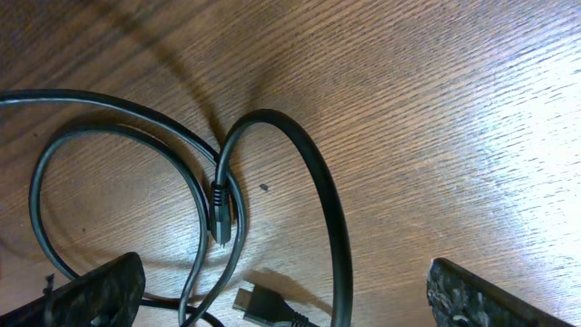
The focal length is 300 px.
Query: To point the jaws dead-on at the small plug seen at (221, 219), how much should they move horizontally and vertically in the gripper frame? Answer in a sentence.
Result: The sideways and vertical offset from the gripper's axis to the small plug seen at (221, 219) is 39 millimetres left and 29 millimetres down.
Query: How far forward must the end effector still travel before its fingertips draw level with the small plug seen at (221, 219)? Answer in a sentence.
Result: The along-axis distance from the fingertips to the small plug seen at (221, 219) works out to 69 millimetres.
